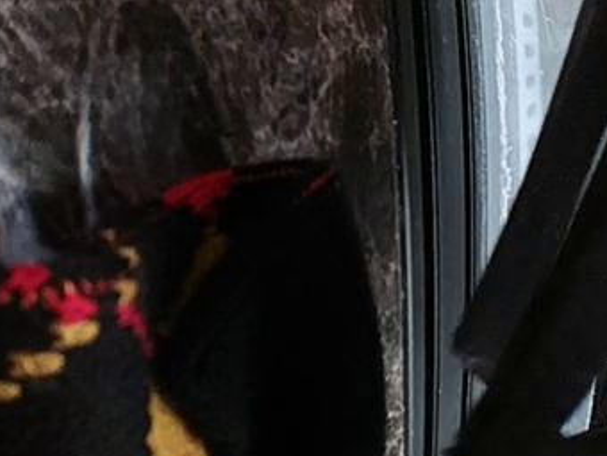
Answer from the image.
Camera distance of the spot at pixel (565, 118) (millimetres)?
89
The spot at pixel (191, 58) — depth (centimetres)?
7.3
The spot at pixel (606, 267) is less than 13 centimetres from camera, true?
Yes
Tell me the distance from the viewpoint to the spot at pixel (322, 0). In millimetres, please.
96
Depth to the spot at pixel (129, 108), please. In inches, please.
2.6
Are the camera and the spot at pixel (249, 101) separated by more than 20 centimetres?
No
